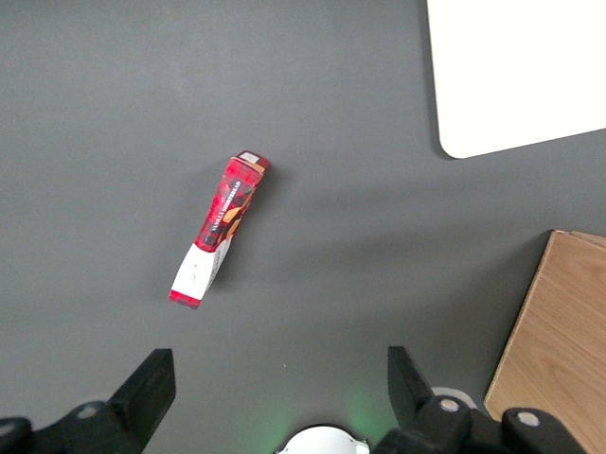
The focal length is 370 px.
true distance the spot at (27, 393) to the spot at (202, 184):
501 mm.
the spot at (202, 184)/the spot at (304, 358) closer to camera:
The spot at (202, 184).
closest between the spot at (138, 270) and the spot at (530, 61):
The spot at (530, 61).
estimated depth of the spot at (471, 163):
550 mm.
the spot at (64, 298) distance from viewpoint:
591 mm.
